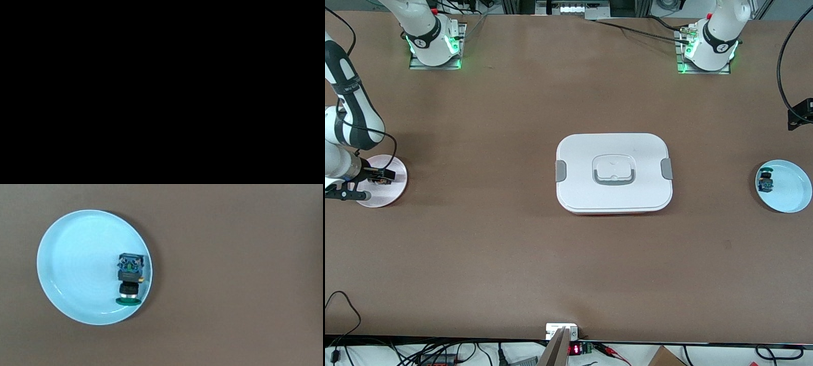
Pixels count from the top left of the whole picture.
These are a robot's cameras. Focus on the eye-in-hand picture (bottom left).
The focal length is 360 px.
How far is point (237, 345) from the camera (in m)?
0.597
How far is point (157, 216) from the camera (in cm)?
55.8
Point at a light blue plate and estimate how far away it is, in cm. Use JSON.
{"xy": [76, 264], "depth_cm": 58.1}
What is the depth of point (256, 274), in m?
0.568
